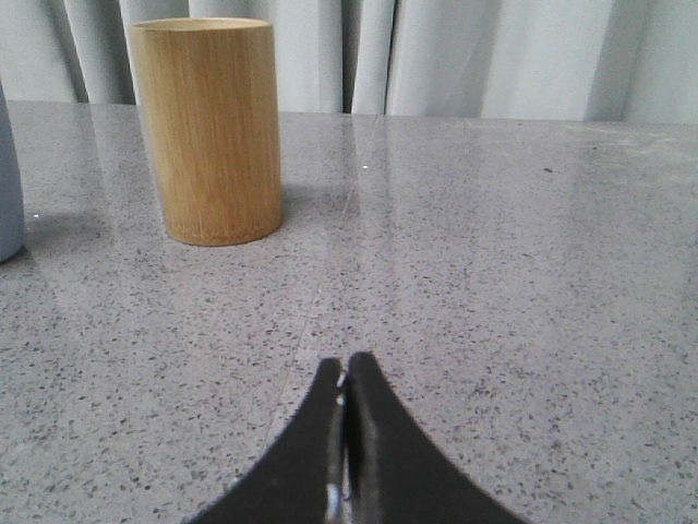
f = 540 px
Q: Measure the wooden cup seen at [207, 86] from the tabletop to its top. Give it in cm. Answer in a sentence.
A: The wooden cup seen at [207, 86] stands 12.6cm high.
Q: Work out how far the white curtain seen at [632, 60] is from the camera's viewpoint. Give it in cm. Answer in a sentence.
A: The z-distance from the camera to the white curtain seen at [632, 60] is 63.1cm.
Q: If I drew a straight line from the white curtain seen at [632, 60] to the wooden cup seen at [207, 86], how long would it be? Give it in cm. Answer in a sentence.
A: The vector from the white curtain seen at [632, 60] to the wooden cup seen at [207, 86] has a length of 54.6cm.
